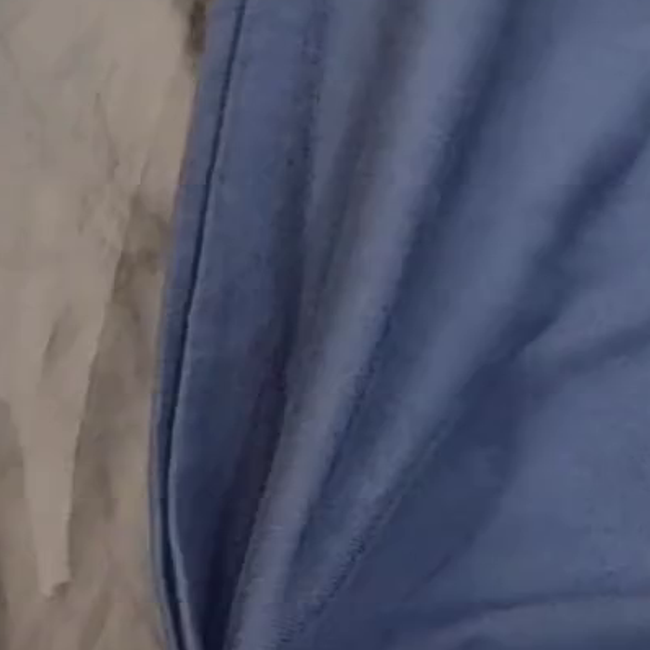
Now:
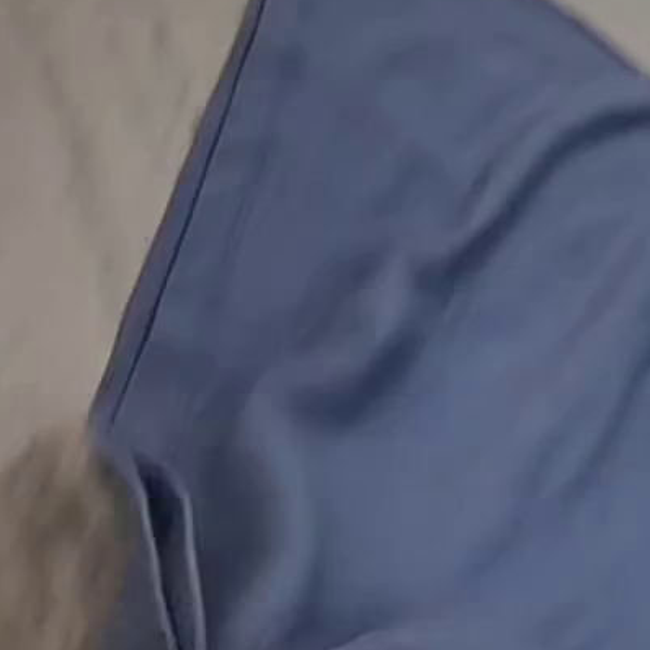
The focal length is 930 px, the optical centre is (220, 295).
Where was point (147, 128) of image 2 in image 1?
out of view
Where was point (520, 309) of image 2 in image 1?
out of view
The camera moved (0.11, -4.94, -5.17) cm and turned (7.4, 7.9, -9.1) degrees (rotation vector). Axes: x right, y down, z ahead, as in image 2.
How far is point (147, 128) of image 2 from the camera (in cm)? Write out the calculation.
In image 1: out of view, so can't triangulate
Depth ≈ 32.6 cm
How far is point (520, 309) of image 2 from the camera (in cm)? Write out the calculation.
In image 1: out of view, so can't triangulate
Depth ≈ 36.6 cm
